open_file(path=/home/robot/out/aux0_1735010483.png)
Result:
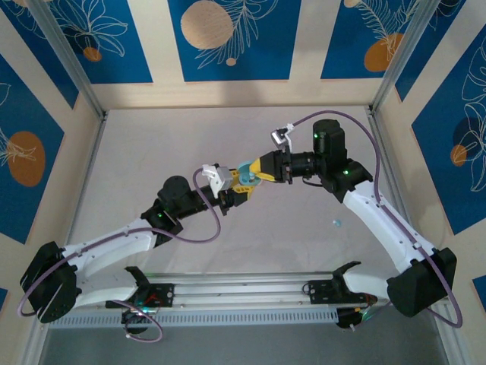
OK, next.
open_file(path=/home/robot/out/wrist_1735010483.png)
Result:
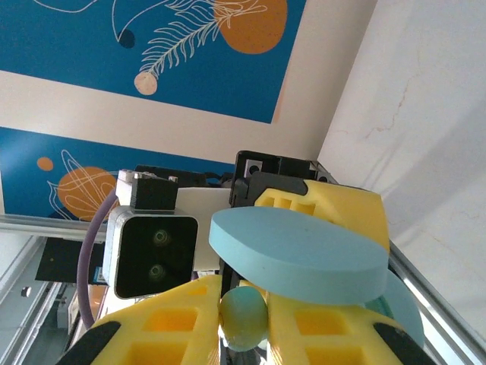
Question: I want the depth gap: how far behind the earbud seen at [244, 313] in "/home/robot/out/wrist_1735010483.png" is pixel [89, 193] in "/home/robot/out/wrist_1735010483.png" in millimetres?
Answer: 673

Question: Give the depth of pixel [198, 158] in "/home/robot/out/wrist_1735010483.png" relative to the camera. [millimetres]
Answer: 759

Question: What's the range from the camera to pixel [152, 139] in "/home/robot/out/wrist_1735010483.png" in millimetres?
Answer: 717

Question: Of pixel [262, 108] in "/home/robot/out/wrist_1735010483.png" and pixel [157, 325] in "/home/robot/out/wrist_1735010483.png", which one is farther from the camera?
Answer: pixel [262, 108] in "/home/robot/out/wrist_1735010483.png"

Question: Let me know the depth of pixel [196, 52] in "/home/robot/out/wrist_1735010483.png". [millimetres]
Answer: 645

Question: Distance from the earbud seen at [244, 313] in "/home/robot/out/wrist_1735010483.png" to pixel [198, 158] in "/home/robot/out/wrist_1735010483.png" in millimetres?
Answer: 691

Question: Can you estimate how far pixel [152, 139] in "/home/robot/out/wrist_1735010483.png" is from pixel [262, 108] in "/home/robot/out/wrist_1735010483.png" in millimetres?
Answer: 278

